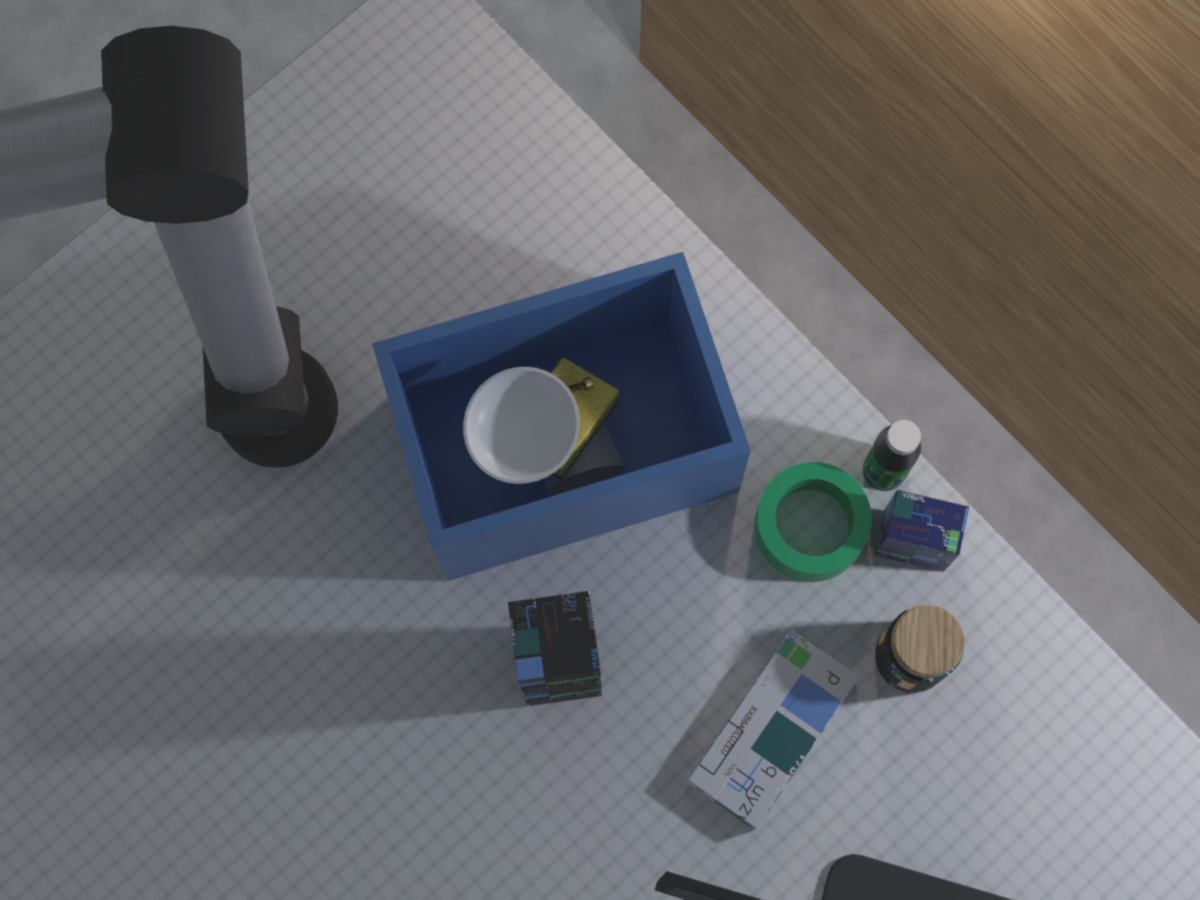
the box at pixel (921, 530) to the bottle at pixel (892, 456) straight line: 0.07 metres
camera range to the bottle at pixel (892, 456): 1.78 metres
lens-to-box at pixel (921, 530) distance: 1.78 metres
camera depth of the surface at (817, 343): 2.70 metres
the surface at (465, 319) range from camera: 1.75 metres
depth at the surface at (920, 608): 1.74 metres
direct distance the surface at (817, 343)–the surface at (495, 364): 0.93 metres
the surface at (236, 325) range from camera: 1.54 metres
